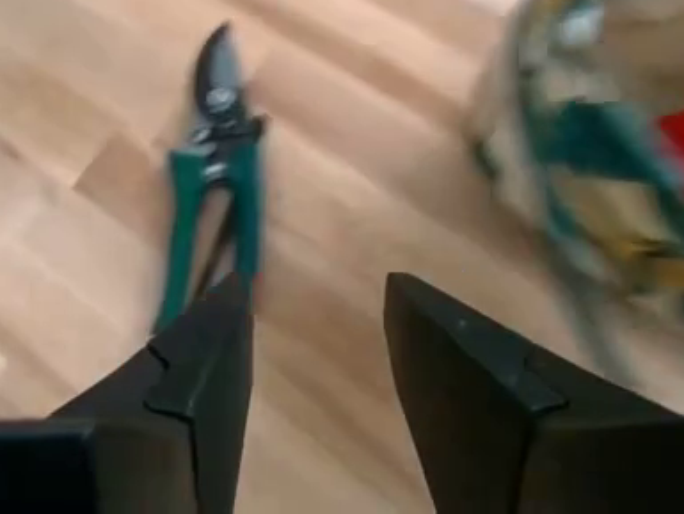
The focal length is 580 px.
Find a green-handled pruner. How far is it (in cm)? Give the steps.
Position in the image: (214, 160)
Opposite edges: (171, 176), (259, 184)
Size in the image = sqrt((259 - 171)^2 + (184 - 176)^2) = 88 px
True size: about 4.6 cm
Depth = focal length * true size / size in the image = 580 * 4.6 / 88 = 30.3 cm
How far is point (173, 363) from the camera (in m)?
0.069
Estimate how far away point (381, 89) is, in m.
0.308
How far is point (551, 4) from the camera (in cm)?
19.0
